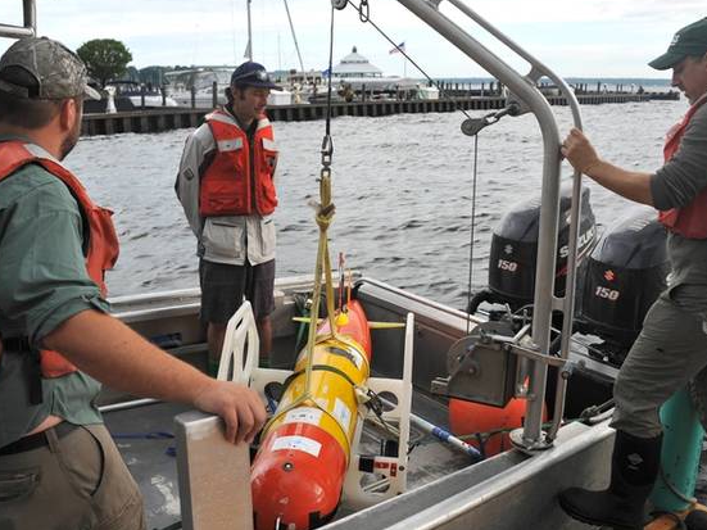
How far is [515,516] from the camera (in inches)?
118

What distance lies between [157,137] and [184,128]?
393cm

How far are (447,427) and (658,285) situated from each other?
1499mm

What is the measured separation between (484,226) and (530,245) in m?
9.37

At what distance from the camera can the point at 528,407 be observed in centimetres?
309

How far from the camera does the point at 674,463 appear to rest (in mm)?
3280

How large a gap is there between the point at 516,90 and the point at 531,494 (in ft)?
5.18

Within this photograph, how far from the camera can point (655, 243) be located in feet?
15.0

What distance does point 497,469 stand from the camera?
3.00m

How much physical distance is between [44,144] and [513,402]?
2.78 meters

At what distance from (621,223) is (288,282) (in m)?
2.20

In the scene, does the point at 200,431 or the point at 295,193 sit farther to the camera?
the point at 295,193

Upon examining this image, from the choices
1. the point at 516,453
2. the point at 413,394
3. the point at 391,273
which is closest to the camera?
the point at 516,453

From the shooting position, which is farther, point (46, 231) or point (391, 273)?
point (391, 273)

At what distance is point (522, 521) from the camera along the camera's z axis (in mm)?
3047

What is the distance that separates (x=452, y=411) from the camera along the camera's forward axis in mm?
4009

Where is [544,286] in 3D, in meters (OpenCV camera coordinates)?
(0.74, 0.08, 2.94)

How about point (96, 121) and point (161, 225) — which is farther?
point (96, 121)

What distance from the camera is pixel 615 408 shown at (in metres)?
3.08

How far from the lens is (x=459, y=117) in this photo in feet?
158

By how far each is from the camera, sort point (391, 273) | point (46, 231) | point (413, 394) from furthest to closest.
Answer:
point (391, 273) > point (413, 394) > point (46, 231)

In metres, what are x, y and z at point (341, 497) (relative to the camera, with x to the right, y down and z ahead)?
(-0.05, 1.02, 3.33)

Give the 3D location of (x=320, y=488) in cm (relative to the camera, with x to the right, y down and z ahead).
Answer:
(-13, 84, 286)
